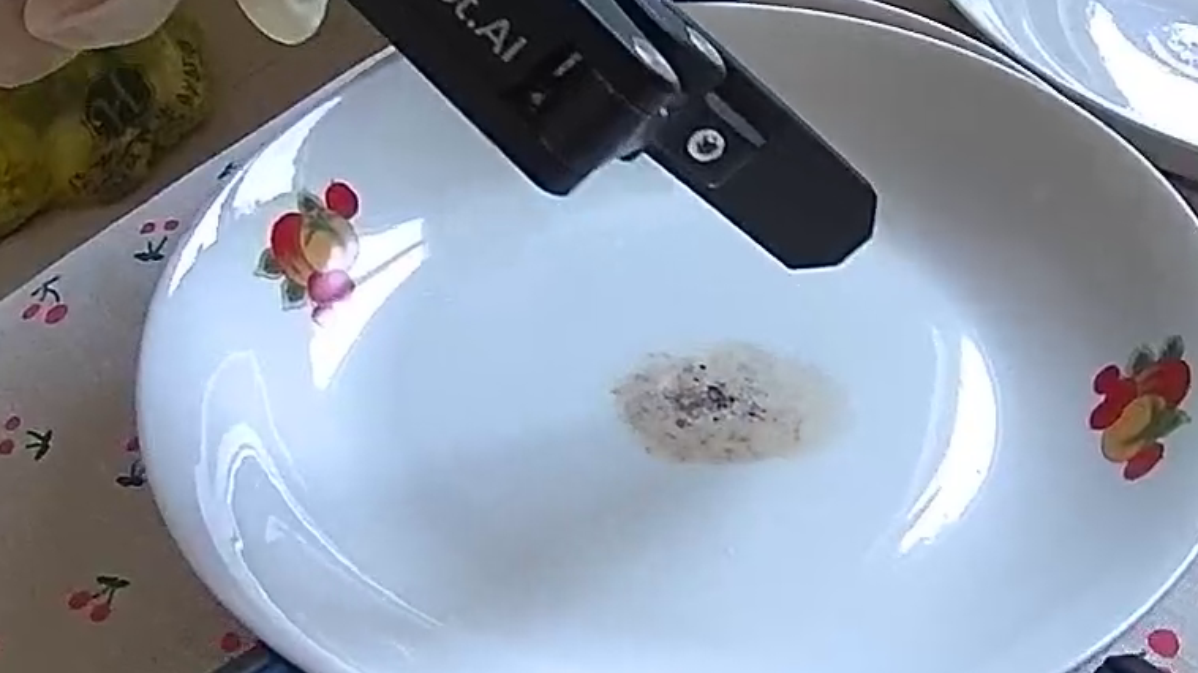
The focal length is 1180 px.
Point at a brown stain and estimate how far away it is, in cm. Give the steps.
Position in the image: (718, 406)
Opposite edges: (621, 418), (837, 389)
Apparent size = √((837 − 621)² + (418 − 389)²) = 218 px
Real size ≈ 3.1 cm
Distance from the camera = focal length × real size / apparent size = 1180 × 3.1 / 218 = 16.8 cm
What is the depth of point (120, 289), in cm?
24.4
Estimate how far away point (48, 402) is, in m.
0.224
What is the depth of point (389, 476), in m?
0.150
